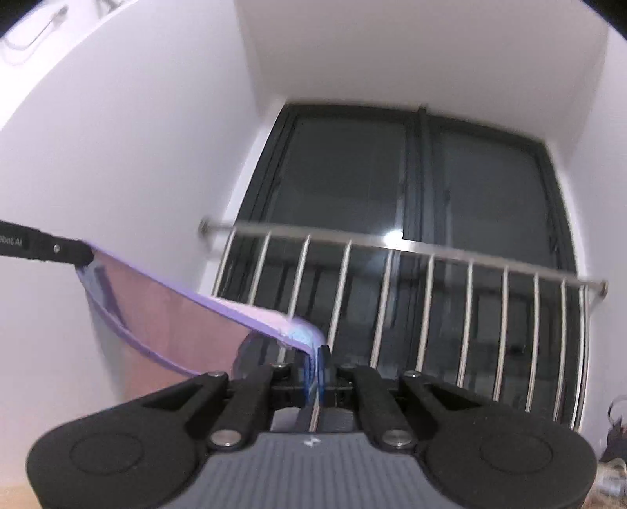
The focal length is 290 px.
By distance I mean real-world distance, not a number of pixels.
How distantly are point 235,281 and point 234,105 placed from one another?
704 mm

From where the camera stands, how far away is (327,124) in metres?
1.224

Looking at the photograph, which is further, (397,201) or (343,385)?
(397,201)

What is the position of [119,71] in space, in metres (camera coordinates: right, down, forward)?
(-0.478, -0.521, 0.448)

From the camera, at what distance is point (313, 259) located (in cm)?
97.1

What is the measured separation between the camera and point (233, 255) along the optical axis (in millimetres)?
1026

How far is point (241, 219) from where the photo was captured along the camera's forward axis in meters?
1.086

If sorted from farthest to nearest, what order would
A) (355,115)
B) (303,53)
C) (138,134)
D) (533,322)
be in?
(355,115) → (303,53) → (533,322) → (138,134)

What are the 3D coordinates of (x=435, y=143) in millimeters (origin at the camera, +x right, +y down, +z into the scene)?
(539, -627, 1117)

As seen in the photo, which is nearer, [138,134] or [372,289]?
[138,134]

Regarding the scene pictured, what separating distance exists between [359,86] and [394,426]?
1.431m

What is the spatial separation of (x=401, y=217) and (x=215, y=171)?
28.11 inches

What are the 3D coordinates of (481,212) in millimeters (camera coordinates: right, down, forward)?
(656, -279, 994)

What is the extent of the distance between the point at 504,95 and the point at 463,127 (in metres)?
0.283

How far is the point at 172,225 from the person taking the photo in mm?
821

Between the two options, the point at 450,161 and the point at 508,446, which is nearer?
the point at 508,446

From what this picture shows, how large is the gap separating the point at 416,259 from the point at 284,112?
0.950 meters

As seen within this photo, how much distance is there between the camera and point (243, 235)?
970mm

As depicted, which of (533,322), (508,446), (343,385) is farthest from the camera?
(533,322)

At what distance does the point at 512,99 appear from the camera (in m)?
0.906

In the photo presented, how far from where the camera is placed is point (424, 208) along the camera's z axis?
3.328 ft

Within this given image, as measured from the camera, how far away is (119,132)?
0.530 m

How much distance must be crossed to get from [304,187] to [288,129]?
14.02 inches
